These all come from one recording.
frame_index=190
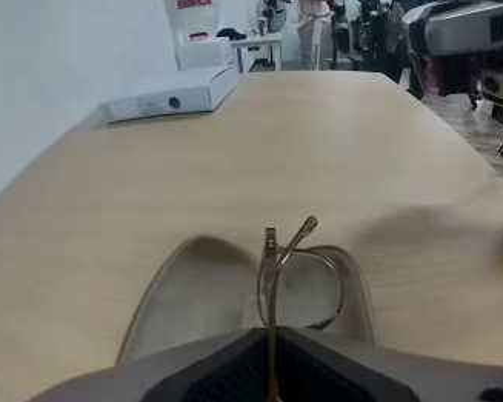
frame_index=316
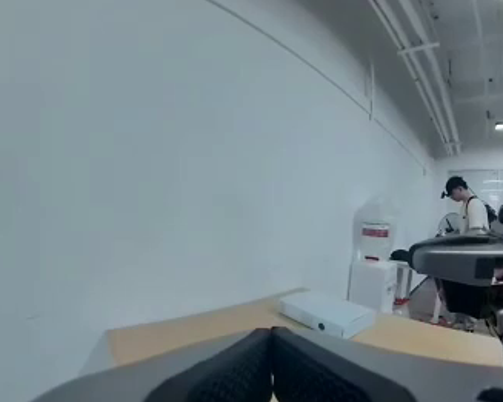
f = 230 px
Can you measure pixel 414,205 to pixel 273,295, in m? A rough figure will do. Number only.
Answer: 2.83
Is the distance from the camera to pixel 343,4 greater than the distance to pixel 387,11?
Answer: yes
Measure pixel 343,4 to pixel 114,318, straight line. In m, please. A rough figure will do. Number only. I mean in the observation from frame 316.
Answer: 2.75
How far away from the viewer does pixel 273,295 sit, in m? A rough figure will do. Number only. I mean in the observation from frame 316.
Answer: 1.12
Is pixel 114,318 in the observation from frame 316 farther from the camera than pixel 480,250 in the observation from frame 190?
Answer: yes
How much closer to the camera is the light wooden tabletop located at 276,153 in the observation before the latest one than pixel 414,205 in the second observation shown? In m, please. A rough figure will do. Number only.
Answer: 2.50
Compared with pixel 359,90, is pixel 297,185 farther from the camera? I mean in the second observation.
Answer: no
